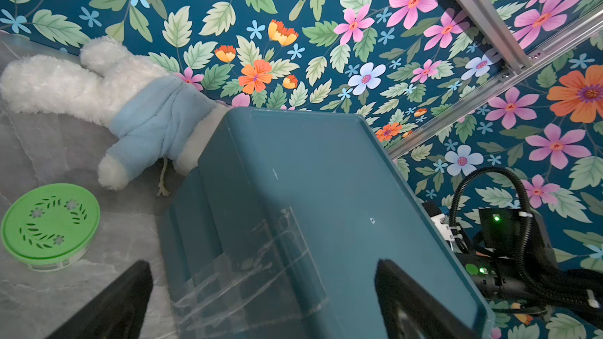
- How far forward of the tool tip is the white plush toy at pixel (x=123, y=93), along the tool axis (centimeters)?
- 22.1 centimeters
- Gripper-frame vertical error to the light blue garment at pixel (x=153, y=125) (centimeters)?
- Down 2.8 centimeters
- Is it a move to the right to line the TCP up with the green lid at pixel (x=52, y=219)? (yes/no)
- No
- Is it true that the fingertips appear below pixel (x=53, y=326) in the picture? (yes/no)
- No
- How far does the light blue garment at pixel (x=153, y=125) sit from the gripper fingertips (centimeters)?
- 25.4 centimeters
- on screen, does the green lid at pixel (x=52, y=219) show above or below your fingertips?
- Above
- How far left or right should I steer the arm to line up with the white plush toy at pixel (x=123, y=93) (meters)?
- Left 0.181 meters
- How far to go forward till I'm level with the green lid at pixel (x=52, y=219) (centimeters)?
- 9.6 centimeters
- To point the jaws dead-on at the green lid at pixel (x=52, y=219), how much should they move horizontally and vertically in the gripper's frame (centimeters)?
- Left 19.8 centimeters; down 6.7 centimeters
